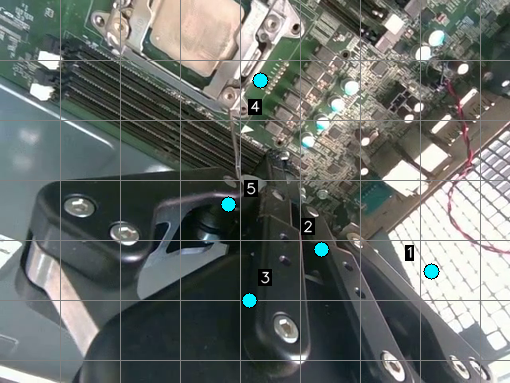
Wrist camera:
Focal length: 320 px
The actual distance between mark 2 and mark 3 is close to 3.6 cm.
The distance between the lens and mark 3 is 6.9 cm.
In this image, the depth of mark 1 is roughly 16.4 cm.
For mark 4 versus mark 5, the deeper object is mark 4.
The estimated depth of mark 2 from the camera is 9.8 cm.
